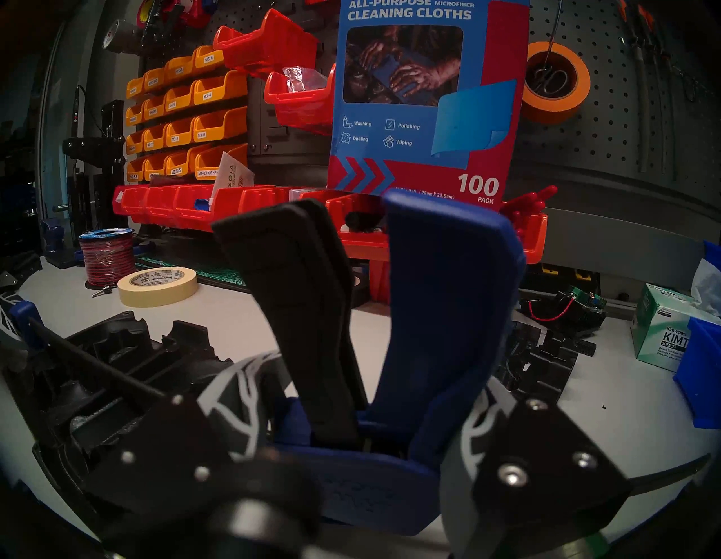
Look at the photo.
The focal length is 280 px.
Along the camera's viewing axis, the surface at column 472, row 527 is 50 mm out.
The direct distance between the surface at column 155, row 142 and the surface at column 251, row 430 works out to 757 mm.
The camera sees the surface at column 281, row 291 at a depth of 65 mm.
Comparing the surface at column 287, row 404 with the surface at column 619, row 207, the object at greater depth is the surface at column 619, row 207.
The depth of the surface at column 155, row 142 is 568 mm.
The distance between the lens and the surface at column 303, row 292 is 64 mm.
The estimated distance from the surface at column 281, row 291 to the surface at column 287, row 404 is 55 mm.
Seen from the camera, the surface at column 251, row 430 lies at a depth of 67 mm.
